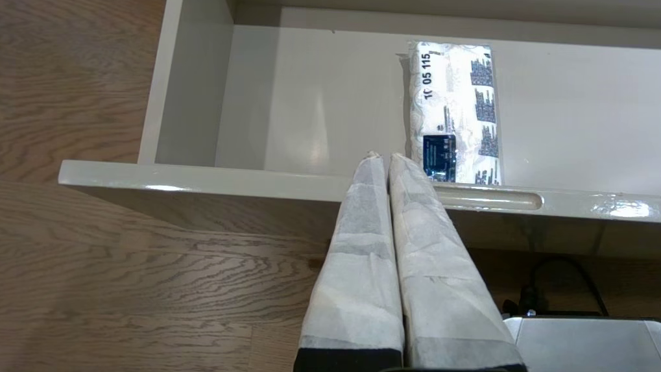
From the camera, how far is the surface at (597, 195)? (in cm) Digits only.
28.5
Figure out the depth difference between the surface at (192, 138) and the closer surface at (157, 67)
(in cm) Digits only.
6.2
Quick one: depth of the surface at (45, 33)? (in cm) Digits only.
104.5
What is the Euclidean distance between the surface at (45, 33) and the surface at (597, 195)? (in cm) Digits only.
121.6
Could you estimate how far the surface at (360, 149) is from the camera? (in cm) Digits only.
52.0
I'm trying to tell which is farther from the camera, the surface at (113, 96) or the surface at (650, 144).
surface at (113, 96)
